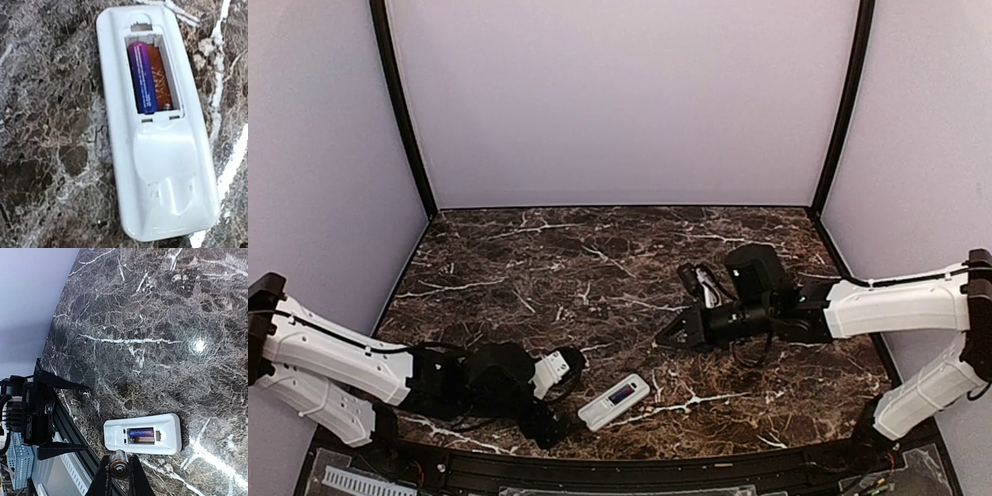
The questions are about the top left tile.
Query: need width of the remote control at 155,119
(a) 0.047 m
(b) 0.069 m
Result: a
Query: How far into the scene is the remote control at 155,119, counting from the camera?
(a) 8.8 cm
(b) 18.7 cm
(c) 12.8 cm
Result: c
